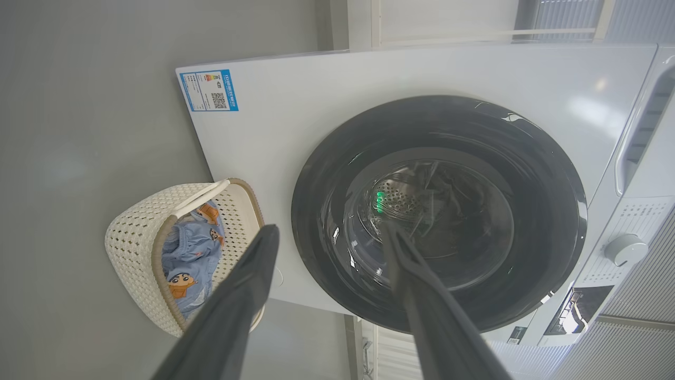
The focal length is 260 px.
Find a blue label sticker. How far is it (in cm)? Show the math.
Position in the image: (207, 85)
Edges: (207, 71), (210, 111)
Apparent span = √((210 − 207)² + (111 − 71)²) = 40 px
Actual span ≈ 6.5 cm
Depth = focal length × actual span / apparent span = 260 × 6.5 / 40 = 42.2 cm
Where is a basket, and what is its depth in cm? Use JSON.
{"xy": [139, 228], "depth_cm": 34.8}
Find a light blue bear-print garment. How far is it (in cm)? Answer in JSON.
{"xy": [191, 249], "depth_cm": 43.5}
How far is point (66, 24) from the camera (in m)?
0.301
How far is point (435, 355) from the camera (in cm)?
6.6
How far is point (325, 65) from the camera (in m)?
0.375
